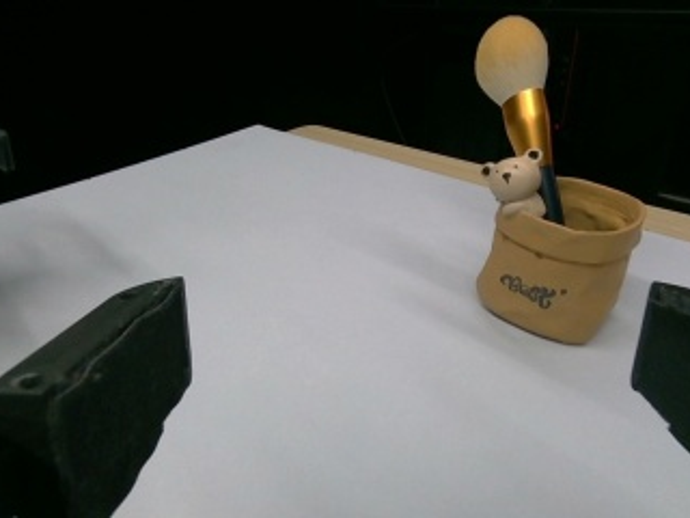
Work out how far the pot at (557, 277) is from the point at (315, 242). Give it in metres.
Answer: Close to 0.203 metres.
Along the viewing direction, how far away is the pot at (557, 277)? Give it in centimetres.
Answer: About 24.9 centimetres from the camera.
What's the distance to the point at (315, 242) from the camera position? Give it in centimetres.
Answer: I'd say 39.5 centimetres.
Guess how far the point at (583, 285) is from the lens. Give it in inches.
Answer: The camera is 9.7 inches from the point at (583, 285).
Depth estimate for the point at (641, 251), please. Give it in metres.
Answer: That's 0.346 metres.
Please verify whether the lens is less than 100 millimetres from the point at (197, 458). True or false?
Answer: False.
